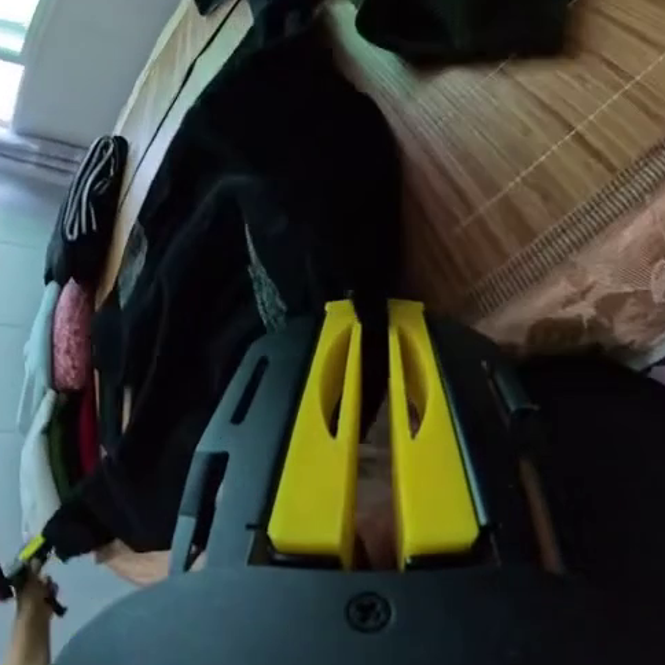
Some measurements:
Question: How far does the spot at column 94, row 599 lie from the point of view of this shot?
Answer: Approximately 1.453 meters.

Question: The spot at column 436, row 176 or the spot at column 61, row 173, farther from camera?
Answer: The spot at column 61, row 173.

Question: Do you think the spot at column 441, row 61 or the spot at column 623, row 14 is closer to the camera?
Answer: The spot at column 623, row 14.

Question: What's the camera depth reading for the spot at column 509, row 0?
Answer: Approximately 0.170 meters.

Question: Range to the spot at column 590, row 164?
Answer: Approximately 0.159 meters.

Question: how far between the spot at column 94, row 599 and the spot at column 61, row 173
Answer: Approximately 2.778 meters.

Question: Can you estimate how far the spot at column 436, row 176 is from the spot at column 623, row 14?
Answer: Approximately 0.165 meters.

